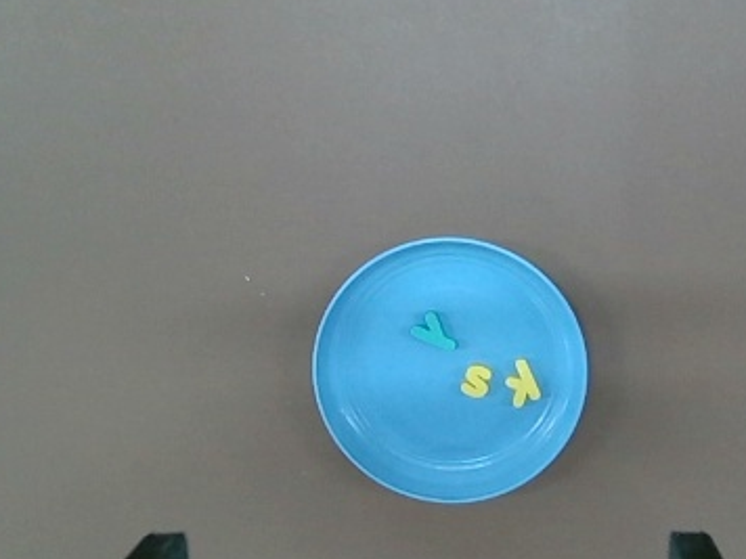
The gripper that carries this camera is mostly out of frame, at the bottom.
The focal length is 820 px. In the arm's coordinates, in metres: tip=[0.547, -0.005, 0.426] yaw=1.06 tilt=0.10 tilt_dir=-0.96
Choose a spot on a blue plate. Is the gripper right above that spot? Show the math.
Blue plate: at (449, 354)
Spot straight below the gripper: (492, 225)
Gap right in the picture ≈ -0.034 m
Gap up in the picture ≈ -0.096 m
Picture right, in the arm's axes = (cos(yaw), sin(yaw)) = (cos(1.06), sin(1.06)) = (0.489, 0.872)
Picture up, in the arm's axes = (-sin(yaw), cos(yaw)) = (-0.872, 0.489)
Move = gap right × picture right + gap up × picture up = -0.034 × (0.489, 0.872) + (-0.096) × (-0.872, 0.489) = (0.067, -0.077) m
New position = tip + move = (0.547, -0.005) + (0.067, -0.077) = (0.614, -0.082) m
Length of the move = √(0.067² + (-0.077)²) = 0.102 m
Lined up (within 0.02 m)? 0.102 ≥ 0.02, so no
